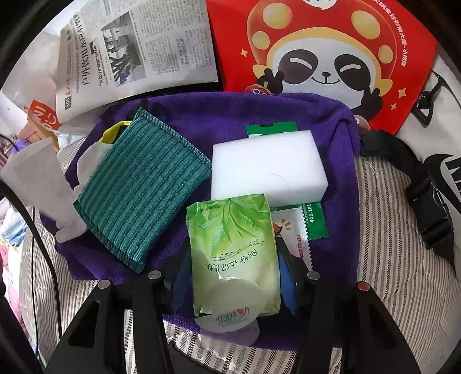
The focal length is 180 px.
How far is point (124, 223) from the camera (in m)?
0.122
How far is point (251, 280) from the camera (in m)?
0.087
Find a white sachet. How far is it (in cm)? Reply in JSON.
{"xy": [291, 233], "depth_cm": 12.4}
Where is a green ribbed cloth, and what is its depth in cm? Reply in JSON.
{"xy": [143, 196], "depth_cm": 12.9}
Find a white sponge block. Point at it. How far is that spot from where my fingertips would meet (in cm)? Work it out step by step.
Where the fingertips would meet: pixel (235, 244), depth ≈ 12.9 cm
White sponge block: pixel (268, 167), depth ≈ 11.7 cm
Forward = object depth - fingertip depth = 11.7 - 12.9 = -1.2 cm
Right of the fingertips ≈ 2.2 cm
Down from the fingertips ≈ -5.6 cm
Straight-line distance = √(forward² + right² + down²) = √((-1.2)² + 2.2² + (-5.6)²) = 6.1 cm
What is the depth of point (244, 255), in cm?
9.4
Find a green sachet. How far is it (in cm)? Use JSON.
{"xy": [314, 221], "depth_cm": 12.7}
